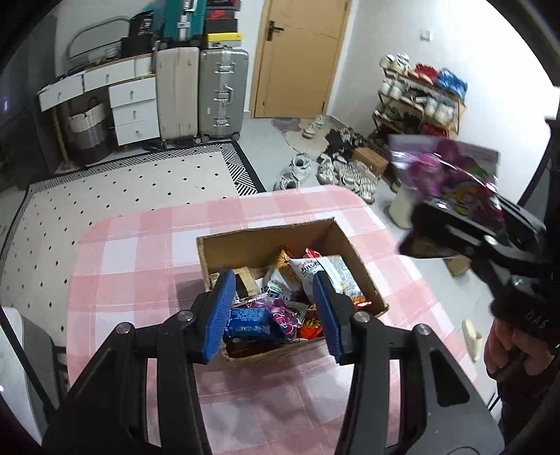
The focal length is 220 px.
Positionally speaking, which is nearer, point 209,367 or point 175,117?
point 209,367

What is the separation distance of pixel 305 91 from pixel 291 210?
259.1 centimetres

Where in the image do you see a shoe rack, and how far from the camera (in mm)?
(419, 98), 1423 mm

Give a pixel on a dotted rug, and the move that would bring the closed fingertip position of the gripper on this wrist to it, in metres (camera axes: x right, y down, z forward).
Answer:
(122, 189), offset (-1.203, -0.330, 1.280)

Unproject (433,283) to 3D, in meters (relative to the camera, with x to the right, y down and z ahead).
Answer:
(1.226, 0.438, 1.260)

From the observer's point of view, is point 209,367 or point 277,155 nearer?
point 209,367

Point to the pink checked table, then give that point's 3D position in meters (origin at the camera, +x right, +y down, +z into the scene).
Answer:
(147, 252), at (-0.272, 0.057, 0.409)

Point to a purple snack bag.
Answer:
(451, 175)

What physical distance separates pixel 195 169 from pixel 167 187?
295mm

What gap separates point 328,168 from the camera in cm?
173.8

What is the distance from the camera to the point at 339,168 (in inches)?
72.79

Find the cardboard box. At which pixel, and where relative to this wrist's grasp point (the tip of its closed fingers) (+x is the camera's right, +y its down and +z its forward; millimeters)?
(266,242), offset (-10, -9, 219)

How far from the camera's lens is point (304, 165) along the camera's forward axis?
1.599 metres

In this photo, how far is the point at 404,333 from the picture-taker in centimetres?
6.7

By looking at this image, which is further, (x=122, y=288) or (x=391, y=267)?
(x=391, y=267)

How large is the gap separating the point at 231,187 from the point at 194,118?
74.3cm

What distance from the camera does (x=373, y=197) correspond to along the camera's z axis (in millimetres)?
1821

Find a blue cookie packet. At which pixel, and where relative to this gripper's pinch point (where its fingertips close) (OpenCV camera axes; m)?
(248, 324), offset (-0.030, 0.089, 0.120)

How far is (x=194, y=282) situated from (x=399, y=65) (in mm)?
2554

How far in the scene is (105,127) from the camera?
1363 mm

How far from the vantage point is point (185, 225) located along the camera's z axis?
1.569 ft

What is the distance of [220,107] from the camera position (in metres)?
1.586

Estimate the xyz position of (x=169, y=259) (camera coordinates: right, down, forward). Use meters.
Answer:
(-0.214, 0.069, 0.409)
